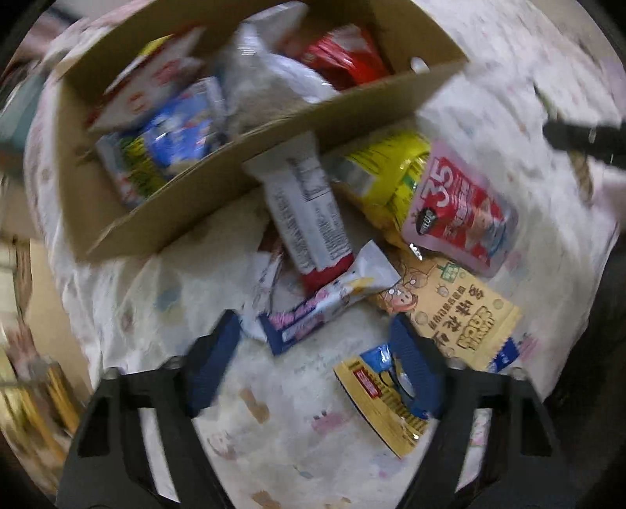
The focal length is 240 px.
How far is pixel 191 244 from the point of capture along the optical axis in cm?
16.8

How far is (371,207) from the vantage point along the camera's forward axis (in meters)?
0.14

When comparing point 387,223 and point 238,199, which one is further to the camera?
point 238,199

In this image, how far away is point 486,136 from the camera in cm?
16.5

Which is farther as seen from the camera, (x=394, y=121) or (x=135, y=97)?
(x=394, y=121)

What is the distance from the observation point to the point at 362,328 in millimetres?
152

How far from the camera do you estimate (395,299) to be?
137 mm

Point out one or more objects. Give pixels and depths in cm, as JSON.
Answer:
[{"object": "cardboard box", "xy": [274, 129], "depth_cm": 9.7}]

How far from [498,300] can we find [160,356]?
0.794 ft

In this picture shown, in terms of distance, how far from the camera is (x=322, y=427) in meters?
0.14

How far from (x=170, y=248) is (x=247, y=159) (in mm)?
105

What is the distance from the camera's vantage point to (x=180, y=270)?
6.47 inches

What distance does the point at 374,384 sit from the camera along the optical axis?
125 millimetres

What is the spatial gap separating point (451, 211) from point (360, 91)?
80 mm

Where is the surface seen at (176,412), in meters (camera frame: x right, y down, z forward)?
(-0.037, 0.044, 0.047)

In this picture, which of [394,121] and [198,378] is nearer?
[198,378]

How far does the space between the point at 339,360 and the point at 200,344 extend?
9.9 cm

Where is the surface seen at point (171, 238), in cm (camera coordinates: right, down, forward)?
(-11.1, -1.0, 16.4)
